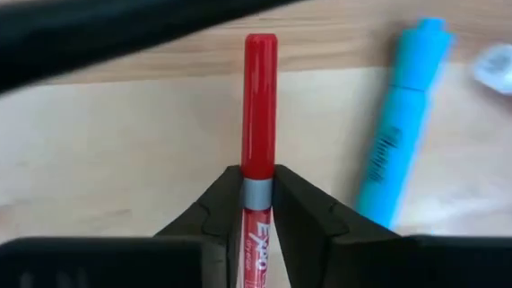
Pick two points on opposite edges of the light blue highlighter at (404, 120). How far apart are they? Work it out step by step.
Physical span ≈ 1.9 cm
Endpoints: (379, 113), (423, 126)
Span in the image = √((423 − 379)² + (126 − 113)²) = 46 px
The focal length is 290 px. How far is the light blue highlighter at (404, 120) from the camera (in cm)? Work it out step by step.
Depth = focal length × physical span / span in the image = 290 × 1.9 / 46 = 12.0 cm
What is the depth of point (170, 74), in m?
0.11
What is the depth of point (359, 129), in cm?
13.4
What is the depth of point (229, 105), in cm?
11.6
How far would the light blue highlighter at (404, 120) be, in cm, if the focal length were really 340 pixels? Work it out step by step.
Depth = focal length × physical span / span in the image = 340 × 1.9 / 46 = 14.0 cm
